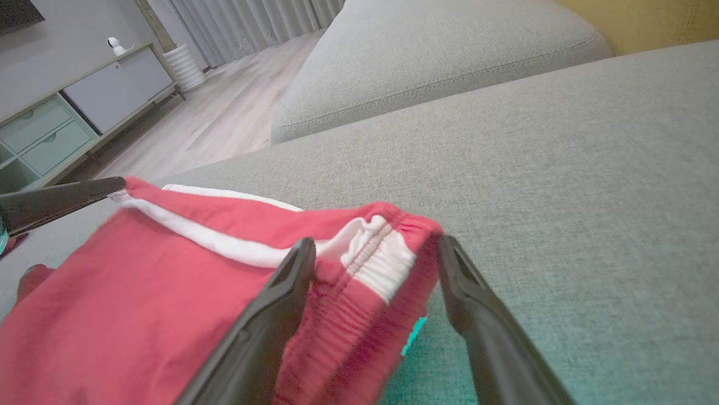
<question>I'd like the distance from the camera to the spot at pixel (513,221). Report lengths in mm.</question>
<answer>Approximately 148 mm.</answer>
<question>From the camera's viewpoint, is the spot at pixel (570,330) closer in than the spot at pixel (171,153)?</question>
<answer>Yes.</answer>
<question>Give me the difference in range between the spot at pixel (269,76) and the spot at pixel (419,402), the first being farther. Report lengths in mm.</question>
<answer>Approximately 2299 mm.</answer>
